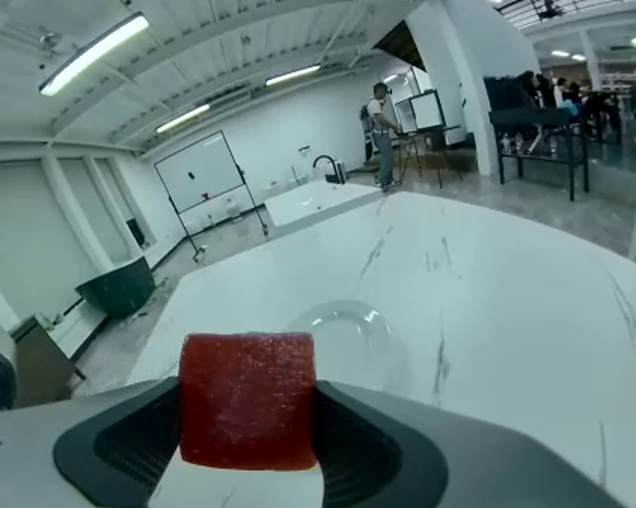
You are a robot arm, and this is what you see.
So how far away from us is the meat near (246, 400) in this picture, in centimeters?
around 8.1 centimeters
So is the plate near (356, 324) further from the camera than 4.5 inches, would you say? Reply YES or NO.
YES
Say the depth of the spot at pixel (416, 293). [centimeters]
around 30.0 centimeters
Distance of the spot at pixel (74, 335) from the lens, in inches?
around 62.6 inches
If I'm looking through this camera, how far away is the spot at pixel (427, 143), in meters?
around 4.322 meters
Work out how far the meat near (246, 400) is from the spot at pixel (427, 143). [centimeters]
around 527.2 centimeters
